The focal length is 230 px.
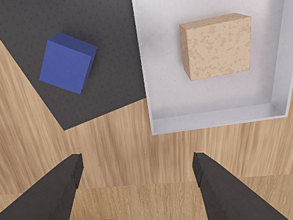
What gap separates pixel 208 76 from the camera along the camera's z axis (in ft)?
0.831

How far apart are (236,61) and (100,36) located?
15.3cm

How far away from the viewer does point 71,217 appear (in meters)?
1.712

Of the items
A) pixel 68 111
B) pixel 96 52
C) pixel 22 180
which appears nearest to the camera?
pixel 96 52

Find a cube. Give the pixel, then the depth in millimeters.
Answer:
(67, 63), 239 millimeters

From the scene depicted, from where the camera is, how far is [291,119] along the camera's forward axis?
340 millimetres

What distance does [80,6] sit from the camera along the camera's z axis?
25.7 cm

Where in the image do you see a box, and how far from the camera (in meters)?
(215, 46), 0.239 meters

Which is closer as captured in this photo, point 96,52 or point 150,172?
point 96,52

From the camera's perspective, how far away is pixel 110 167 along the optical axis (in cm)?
36.6

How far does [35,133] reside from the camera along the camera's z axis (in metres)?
0.331

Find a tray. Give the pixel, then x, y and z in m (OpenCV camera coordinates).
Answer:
(224, 91), at (0.101, -0.024, 0.309)

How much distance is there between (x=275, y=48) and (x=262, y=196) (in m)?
1.703

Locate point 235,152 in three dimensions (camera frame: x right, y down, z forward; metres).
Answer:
(0.136, 0.065, 0.363)

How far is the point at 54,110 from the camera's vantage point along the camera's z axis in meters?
0.313

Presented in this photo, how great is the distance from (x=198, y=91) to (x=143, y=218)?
1673mm

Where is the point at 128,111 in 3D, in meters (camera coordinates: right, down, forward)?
(-0.025, 0.002, 0.322)

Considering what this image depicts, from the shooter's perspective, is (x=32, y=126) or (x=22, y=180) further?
(x=22, y=180)

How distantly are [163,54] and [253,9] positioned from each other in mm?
108

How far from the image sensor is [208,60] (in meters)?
0.245
